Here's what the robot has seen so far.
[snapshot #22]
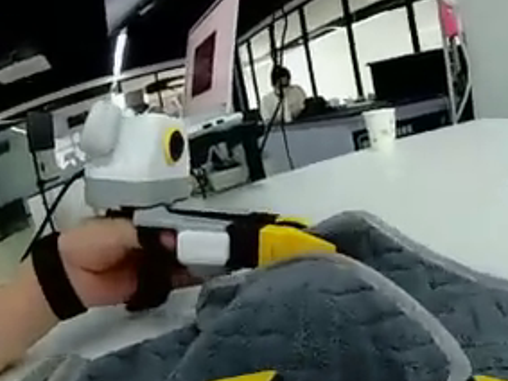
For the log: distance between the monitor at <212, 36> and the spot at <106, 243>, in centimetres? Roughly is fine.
Somewhere around 57 centimeters.
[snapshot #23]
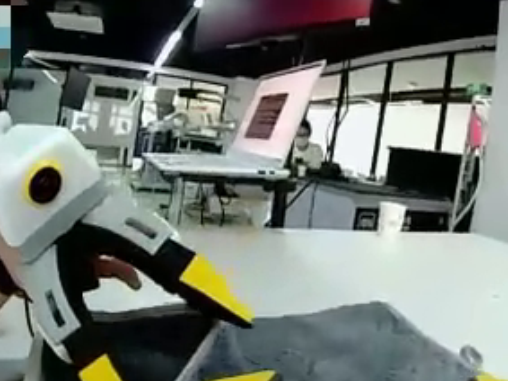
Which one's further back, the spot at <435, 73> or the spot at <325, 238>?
The farther one is the spot at <435, 73>.
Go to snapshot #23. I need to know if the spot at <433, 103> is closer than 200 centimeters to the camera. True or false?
False
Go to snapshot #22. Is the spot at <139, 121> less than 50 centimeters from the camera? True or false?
True
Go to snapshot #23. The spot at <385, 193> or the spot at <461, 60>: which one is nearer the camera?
It looks like the spot at <385, 193> is nearer.
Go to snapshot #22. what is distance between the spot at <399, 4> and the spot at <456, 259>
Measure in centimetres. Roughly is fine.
Best guess: 413 centimeters.
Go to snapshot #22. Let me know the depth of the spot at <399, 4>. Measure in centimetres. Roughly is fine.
It's about 354 centimeters away.
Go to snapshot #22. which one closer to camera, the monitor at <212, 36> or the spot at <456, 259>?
The spot at <456, 259> is nearer the lens.
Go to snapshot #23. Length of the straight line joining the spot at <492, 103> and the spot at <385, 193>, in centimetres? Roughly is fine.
115 centimeters or so.
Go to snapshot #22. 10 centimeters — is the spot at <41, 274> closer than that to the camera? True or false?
False
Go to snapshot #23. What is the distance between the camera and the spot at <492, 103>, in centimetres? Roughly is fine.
Around 245 centimeters.
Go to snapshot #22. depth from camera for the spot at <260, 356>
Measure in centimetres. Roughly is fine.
Somewhere near 14 centimeters.
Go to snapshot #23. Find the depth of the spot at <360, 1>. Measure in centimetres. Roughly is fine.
Maybe 61 centimeters.
